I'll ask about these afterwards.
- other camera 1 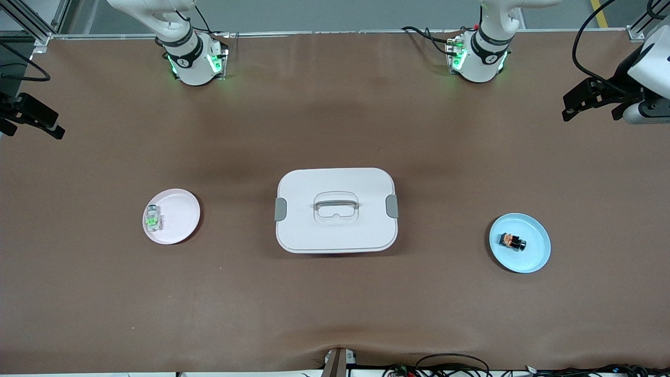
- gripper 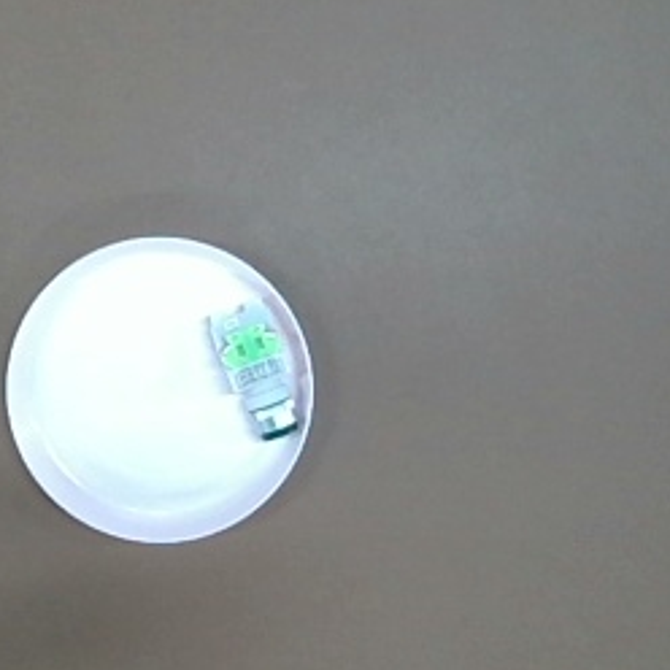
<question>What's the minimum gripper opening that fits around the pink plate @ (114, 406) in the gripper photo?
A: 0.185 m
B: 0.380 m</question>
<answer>A</answer>
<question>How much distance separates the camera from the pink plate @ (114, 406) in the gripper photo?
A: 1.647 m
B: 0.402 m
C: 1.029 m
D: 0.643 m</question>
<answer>D</answer>
